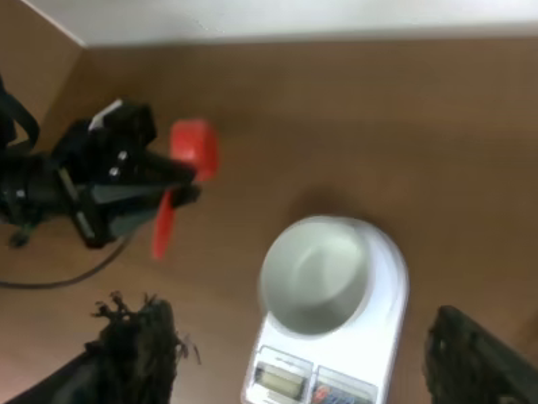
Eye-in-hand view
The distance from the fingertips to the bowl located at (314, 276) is 39.6 cm.
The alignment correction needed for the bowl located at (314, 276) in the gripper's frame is 0.6 cm to the right and 24.1 cm down.
